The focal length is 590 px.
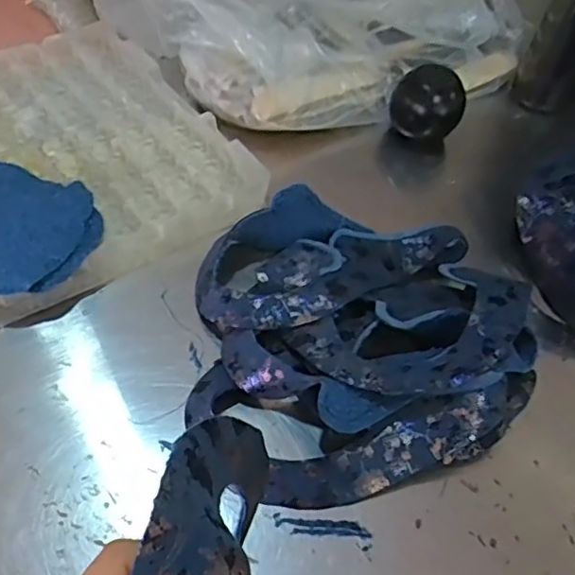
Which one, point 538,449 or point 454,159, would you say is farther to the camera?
point 454,159

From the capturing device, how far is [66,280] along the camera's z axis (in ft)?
1.715

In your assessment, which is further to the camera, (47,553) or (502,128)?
(502,128)

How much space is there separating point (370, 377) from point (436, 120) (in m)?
0.408

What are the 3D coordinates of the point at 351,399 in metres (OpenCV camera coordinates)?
(0.048, 0.086, 0.449)

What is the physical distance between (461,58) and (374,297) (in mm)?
466

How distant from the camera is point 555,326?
0.600 metres

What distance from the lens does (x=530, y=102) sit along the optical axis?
2.850ft

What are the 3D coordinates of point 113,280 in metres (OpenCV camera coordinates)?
(-0.165, -0.006, 0.555)

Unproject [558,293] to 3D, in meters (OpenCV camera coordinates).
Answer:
(0.253, 0.009, 0.589)

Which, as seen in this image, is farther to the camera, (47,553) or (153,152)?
(153,152)

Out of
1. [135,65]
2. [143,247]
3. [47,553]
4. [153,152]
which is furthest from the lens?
[135,65]

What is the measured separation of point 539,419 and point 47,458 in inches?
15.95

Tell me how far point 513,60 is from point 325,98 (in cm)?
29.5

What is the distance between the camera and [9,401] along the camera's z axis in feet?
1.514

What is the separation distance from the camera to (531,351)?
0.518 meters

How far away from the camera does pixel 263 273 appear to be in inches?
21.26

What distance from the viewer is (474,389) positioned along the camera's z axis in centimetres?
45.6

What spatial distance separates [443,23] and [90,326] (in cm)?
59.6

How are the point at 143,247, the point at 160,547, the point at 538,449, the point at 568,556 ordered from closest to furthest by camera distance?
the point at 160,547 → the point at 568,556 → the point at 538,449 → the point at 143,247

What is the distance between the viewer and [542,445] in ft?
1.622

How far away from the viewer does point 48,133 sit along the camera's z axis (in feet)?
2.223

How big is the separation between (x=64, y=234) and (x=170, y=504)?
0.415 meters
